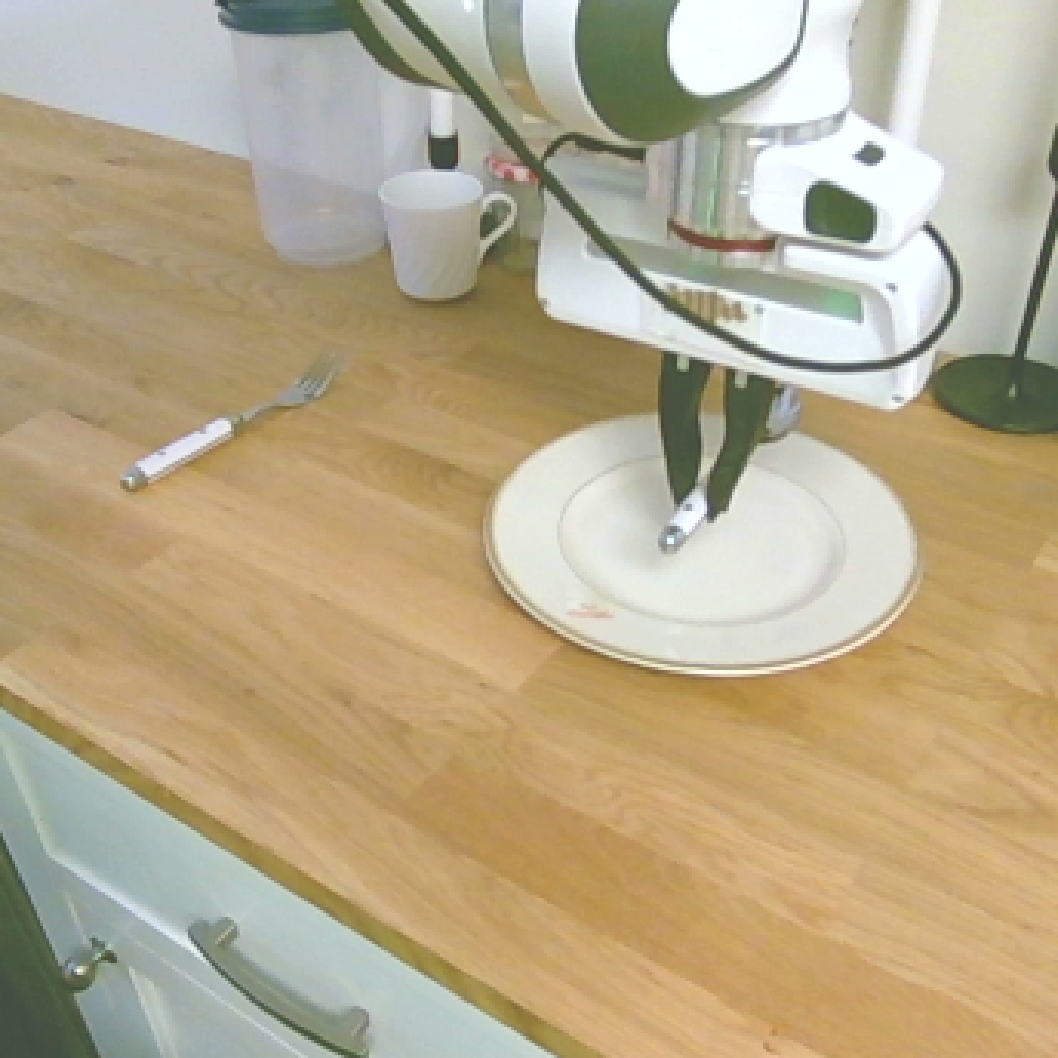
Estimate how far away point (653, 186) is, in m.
0.535
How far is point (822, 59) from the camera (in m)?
0.486
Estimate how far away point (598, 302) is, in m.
0.606
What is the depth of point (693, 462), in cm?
63.8
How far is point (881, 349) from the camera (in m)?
0.538
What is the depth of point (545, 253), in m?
0.606
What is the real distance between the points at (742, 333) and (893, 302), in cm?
7.8
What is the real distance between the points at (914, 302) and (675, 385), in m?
0.138
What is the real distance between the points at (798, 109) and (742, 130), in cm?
2.3
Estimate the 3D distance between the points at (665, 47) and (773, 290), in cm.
16.9
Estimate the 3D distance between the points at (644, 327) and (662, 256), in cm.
3.8
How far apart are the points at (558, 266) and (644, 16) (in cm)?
21.2
